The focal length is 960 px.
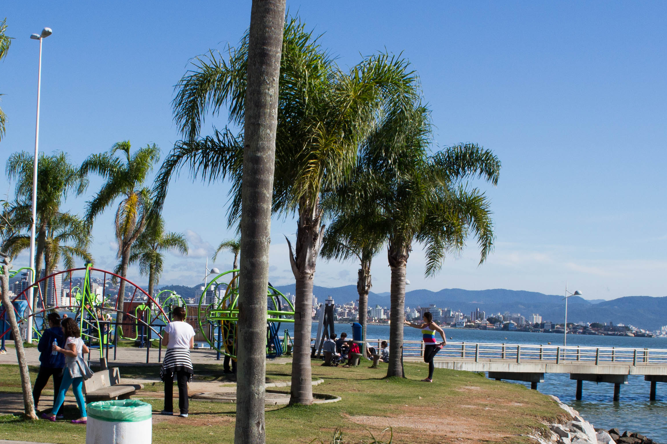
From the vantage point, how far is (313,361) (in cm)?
3514

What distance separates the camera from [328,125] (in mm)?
17130

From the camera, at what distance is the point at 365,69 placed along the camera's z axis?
705 inches

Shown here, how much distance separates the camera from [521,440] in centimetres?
1468

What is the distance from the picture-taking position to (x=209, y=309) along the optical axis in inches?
1113

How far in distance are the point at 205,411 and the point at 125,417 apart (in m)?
8.11

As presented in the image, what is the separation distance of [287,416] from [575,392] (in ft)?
132

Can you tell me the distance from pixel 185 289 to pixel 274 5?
180ft

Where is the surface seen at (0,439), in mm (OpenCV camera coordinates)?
(-4356, 2841, 12225)

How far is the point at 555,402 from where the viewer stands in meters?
23.5

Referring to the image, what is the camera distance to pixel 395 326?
26227 mm

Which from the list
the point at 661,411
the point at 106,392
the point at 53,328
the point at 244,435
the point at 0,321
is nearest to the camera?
the point at 244,435

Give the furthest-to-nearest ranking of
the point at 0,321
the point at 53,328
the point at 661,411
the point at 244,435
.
the point at 661,411, the point at 0,321, the point at 53,328, the point at 244,435

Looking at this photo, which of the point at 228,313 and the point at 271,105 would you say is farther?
the point at 228,313

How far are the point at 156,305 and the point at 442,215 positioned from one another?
7958 millimetres

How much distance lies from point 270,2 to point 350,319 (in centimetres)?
4768

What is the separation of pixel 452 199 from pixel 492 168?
273 centimetres

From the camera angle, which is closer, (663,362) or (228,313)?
(228,313)

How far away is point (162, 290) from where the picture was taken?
38.2 meters

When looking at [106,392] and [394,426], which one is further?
[106,392]

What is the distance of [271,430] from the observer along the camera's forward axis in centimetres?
1380

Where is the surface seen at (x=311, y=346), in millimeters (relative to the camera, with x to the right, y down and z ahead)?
(-637, 3591, 27424)

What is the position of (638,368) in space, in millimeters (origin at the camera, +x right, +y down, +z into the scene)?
(15490, 7502, 48776)
